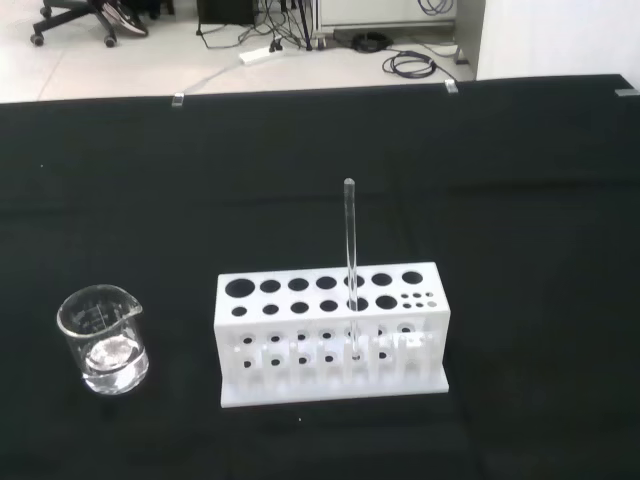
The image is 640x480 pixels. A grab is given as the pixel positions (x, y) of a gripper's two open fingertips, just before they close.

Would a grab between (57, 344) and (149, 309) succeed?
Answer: Yes

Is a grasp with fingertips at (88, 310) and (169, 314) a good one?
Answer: No

